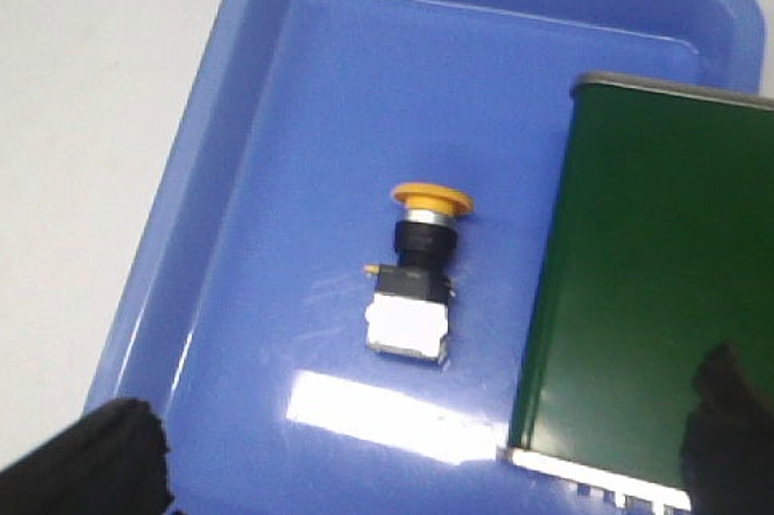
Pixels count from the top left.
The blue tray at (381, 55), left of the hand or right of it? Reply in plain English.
Horizontally, the blue tray at (381, 55) is offset from the gripper to the left.
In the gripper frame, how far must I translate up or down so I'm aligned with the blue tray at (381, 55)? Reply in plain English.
In the wrist view, the vertical jog that puts the tool tip in line with the blue tray at (381, 55) is 3.2 cm up.
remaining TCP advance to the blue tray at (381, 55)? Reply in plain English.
Along the gripper's pointing direction, the blue tray at (381, 55) lies ahead of the fingertips by 32.1 cm.
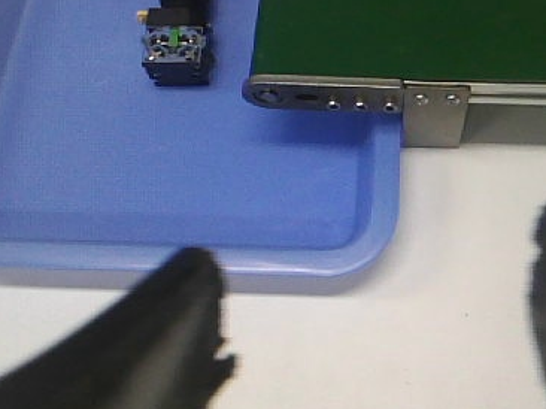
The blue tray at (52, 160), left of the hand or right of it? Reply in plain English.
Horizontally, the blue tray at (52, 160) is offset from the gripper to the left.
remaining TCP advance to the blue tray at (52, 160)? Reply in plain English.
Along the gripper's pointing direction, the blue tray at (52, 160) lies ahead of the fingertips by 28.7 cm.
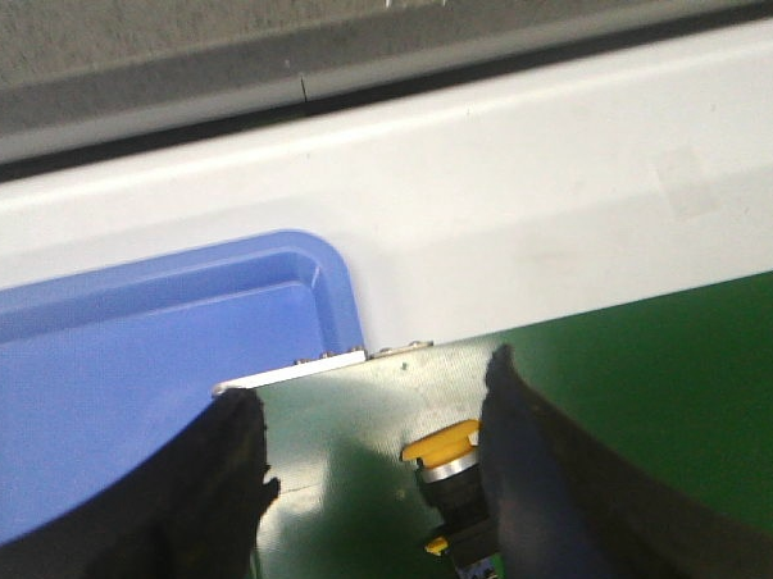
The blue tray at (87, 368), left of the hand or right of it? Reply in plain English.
Horizontally, the blue tray at (87, 368) is offset from the gripper to the left.
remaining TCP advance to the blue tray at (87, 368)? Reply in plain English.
Along the gripper's pointing direction, the blue tray at (87, 368) lies ahead of the fingertips by 23.2 cm.
